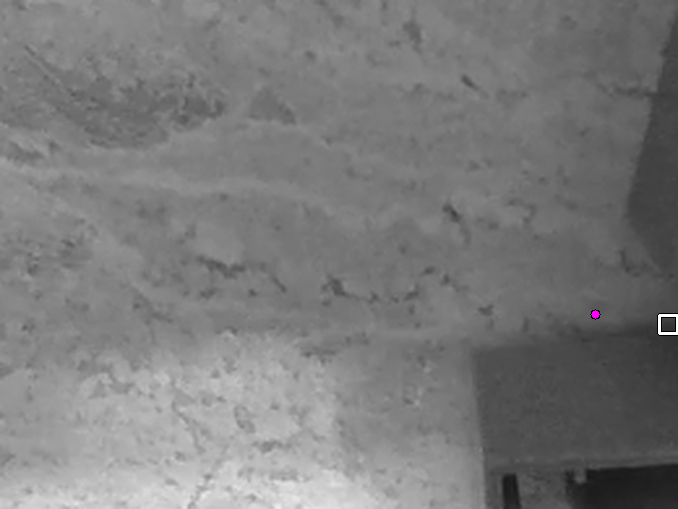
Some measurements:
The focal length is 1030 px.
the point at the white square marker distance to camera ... 0.10 m
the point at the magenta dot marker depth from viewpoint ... 0.10 m
